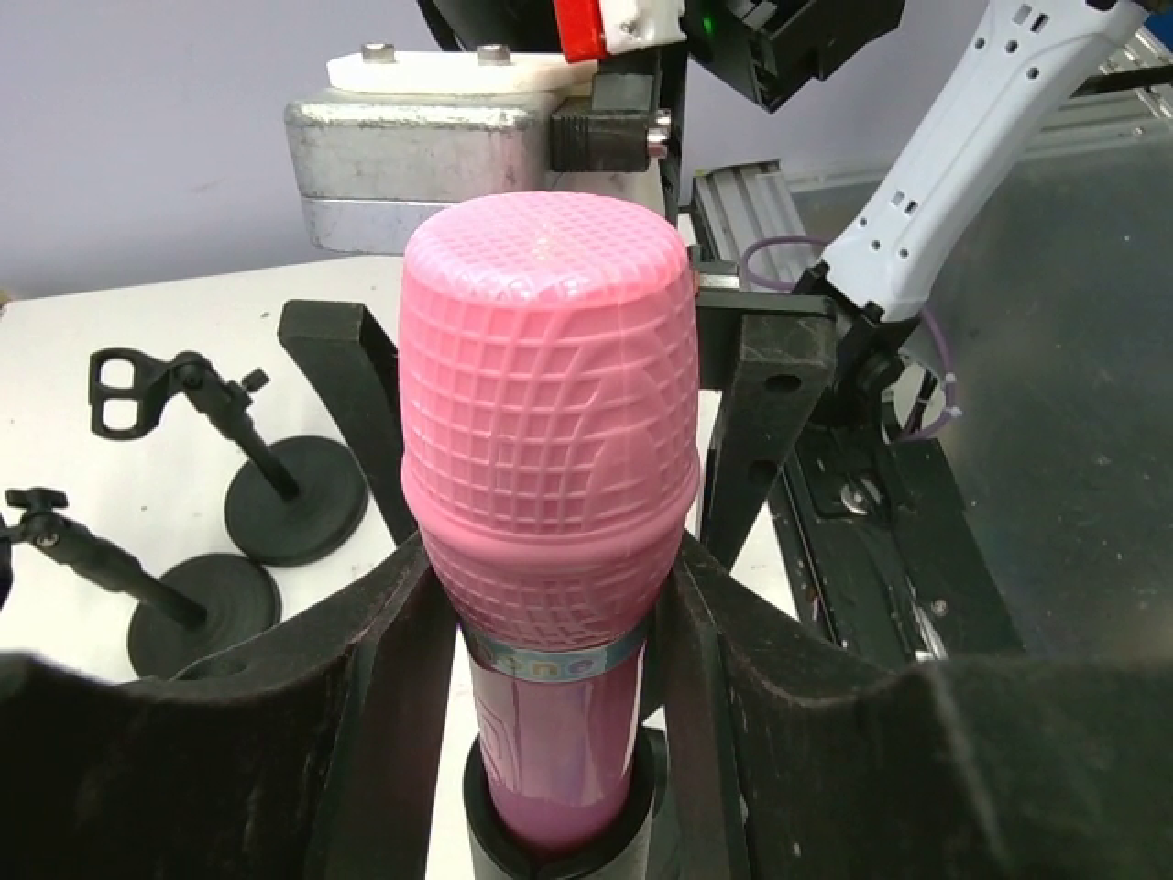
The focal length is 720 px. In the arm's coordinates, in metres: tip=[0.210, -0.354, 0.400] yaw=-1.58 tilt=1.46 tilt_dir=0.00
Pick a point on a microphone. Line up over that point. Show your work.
Microphone: pixel (547, 422)
Going straight down, the gripper lands at: (560, 539)
Offset right in the image ~ 0.005 m
Offset up in the image ~ -0.014 m (as if seen from straight overhead; perspective puts the point's pixel above the landing spot)
Image right, in the arm's axes = (cos(yaw), sin(yaw)) = (cos(-1.58), sin(-1.58)) = (-0.009, -1.000)
Image up, in the arm's axes = (-sin(yaw), cos(yaw)) = (1.000, -0.009)
Move = offset right * image right + offset up * image up = 0.005 * (-0.009, -1.000) + (-0.014) * (1.000, -0.009) = (-0.014, -0.005) m
Target = tip + move = (0.210, -0.354) + (-0.014, -0.005) = (0.196, -0.359) m
Distance to move = sqrt((-0.014)**2 + (-0.005)**2) = 0.015 m
Lined up before the move (within 0.02 m)? 0.015 < 0.02, so yes
